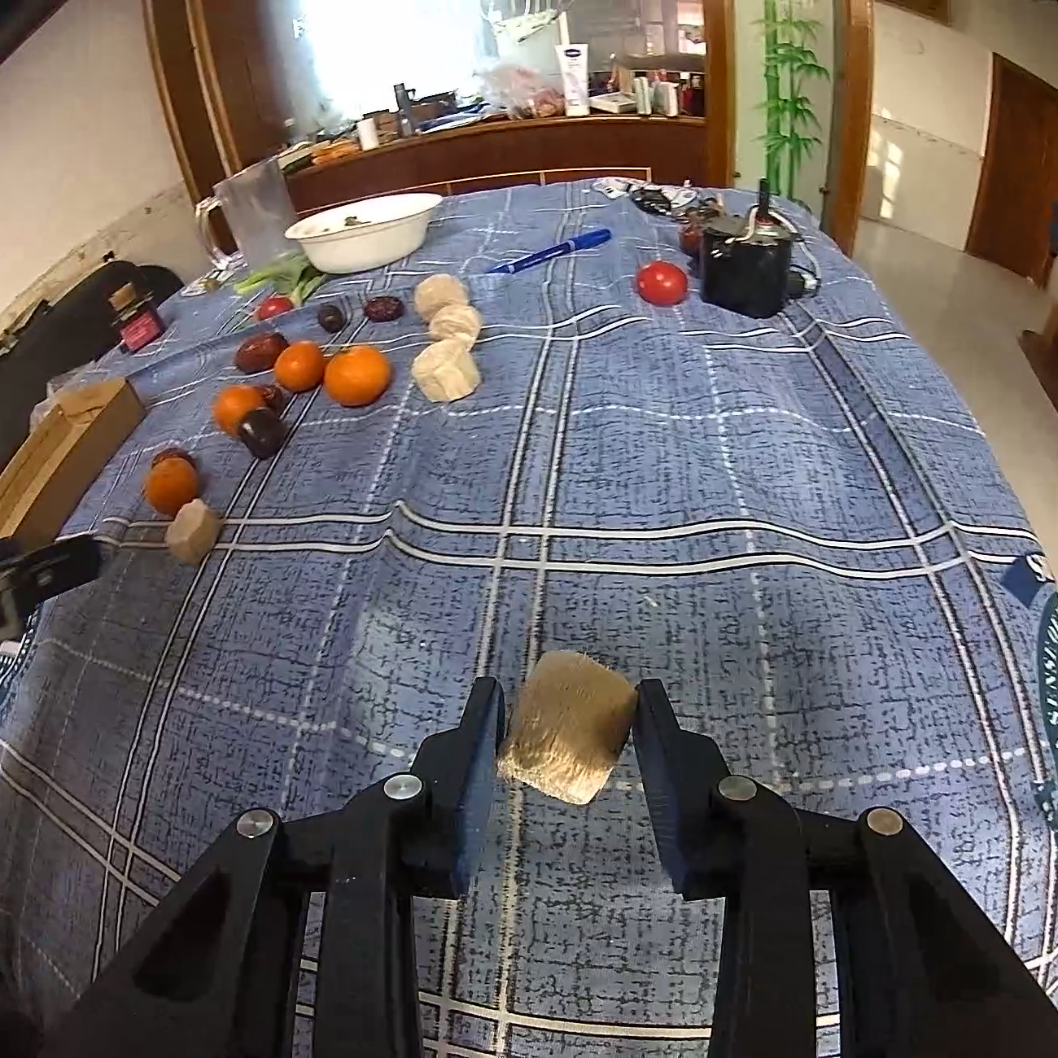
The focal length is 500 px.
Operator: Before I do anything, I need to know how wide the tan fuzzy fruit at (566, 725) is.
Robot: 1.1 inches
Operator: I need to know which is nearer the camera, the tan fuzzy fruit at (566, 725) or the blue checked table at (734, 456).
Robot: the tan fuzzy fruit
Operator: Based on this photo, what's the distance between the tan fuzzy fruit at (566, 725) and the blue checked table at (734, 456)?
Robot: 5.5 inches
